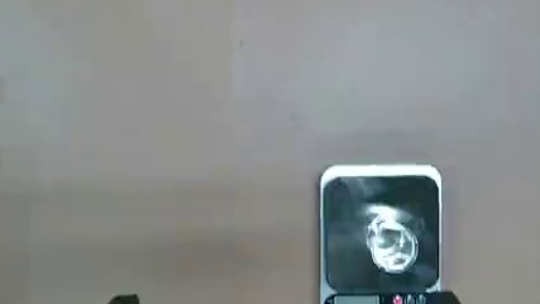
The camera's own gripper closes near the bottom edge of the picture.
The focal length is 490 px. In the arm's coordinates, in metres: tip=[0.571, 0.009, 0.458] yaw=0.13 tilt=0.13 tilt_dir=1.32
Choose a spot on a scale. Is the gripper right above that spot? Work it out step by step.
Scale: at (381, 210)
Where the gripper would land: (293, 170)
Error right in the image: about 0.105 m
Error up in the image: about -0.048 m
Image right, in the arm's axes = (cos(yaw), sin(yaw)) = (cos(0.13), sin(0.13)) = (0.992, 0.130)
Image up, in the arm's axes = (-sin(yaw), cos(yaw)) = (-0.130, 0.992)
Move = error right * image right + error up * image up = 0.105 * (0.992, 0.130) + (-0.048) * (-0.130, 0.992) = (0.110, -0.034) m
New position = tip + move = (0.571, 0.009) + (0.110, -0.034) = (0.681, -0.025) m
Length of the move = sqrt(0.110^2 + (-0.034)^2) = 0.115 m
Lined up (within 0.02 m)? 0.115 >= 0.02, so no
